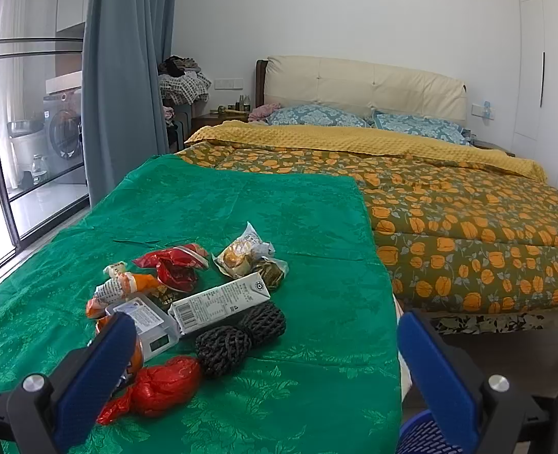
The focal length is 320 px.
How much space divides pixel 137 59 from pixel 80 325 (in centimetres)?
196.5

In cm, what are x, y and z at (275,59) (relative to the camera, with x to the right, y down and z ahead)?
(-1.5, -136.2, 230.2)

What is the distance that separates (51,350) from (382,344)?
1.373 ft

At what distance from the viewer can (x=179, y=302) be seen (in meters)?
0.34

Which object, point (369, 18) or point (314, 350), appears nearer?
point (314, 350)

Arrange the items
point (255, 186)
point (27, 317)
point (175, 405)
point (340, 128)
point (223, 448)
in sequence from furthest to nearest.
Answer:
point (340, 128)
point (255, 186)
point (27, 317)
point (175, 405)
point (223, 448)

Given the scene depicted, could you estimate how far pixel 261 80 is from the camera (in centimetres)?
239.7

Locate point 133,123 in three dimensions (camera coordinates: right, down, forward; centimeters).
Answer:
(-95.6, -68.7, 184.3)

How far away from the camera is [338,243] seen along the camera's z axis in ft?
2.00

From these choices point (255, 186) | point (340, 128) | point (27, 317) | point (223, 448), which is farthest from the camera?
point (340, 128)

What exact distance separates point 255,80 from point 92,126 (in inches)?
55.81

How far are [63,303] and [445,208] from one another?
0.89 m

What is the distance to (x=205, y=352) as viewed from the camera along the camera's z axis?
0.30m

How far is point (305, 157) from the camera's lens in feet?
3.82

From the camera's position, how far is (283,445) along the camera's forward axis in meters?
0.24

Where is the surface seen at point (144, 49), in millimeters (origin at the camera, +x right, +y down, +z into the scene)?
(-908, -1225, 1770)

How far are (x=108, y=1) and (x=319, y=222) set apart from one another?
1899mm

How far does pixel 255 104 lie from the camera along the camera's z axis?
2543mm

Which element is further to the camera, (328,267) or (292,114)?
(292,114)

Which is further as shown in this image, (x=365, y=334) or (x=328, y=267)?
(x=328, y=267)

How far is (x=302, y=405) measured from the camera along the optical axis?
282 mm

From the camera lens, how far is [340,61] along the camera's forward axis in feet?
7.26

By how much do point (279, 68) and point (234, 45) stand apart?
1.596 ft
